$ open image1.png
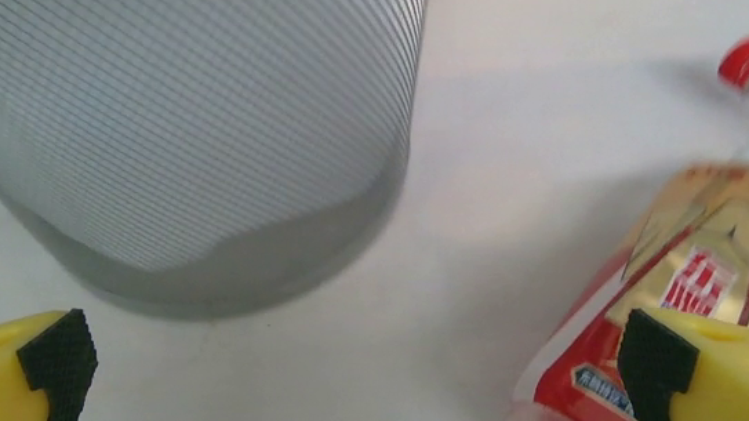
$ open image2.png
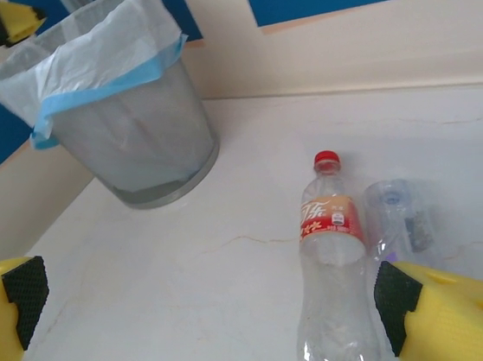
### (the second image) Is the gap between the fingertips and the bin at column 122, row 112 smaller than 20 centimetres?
no

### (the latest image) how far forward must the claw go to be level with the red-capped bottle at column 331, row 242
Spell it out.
eighteen centimetres

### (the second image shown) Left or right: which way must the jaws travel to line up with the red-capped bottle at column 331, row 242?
right

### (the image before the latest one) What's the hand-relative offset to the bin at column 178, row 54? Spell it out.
left: five centimetres, up: three centimetres, forward: seven centimetres

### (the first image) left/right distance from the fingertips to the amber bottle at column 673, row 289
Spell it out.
right: eleven centimetres

